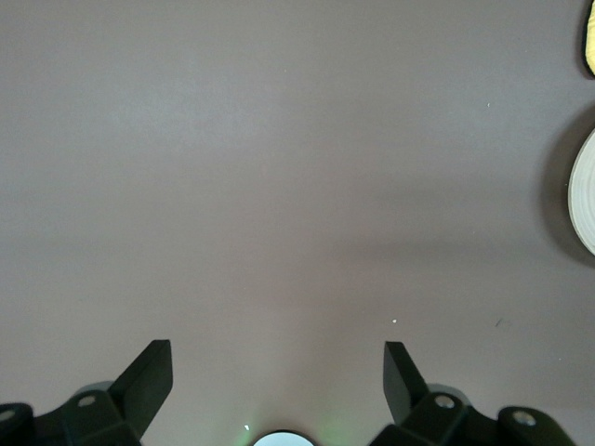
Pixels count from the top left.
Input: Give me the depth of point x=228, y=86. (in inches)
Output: Roughly 22.5 in.
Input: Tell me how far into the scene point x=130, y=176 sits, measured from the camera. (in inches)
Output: About 24.0 in from the camera.
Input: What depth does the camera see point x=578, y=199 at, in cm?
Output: I'd estimate 57.3 cm.
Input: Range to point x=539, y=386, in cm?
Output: I'd say 66.8 cm.
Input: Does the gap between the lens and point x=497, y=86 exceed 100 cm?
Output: no
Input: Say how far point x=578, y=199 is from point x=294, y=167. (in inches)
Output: 18.1 in or so.
